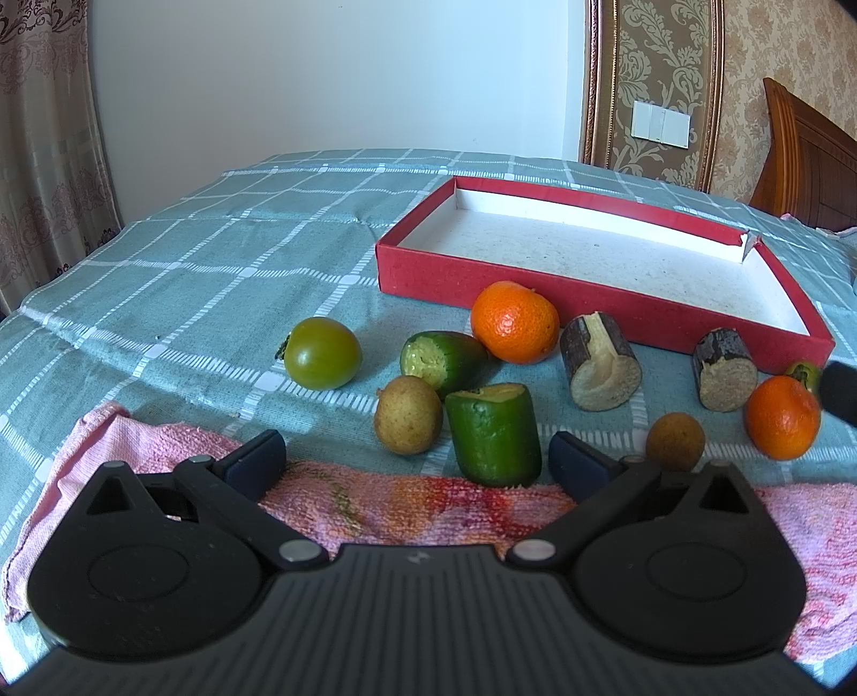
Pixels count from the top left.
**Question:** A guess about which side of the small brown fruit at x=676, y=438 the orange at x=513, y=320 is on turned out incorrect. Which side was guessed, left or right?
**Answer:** Right.

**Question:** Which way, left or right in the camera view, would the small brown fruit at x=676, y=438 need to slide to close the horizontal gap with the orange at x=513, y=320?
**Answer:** Left.

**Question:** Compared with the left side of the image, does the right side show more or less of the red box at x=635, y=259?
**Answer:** More.

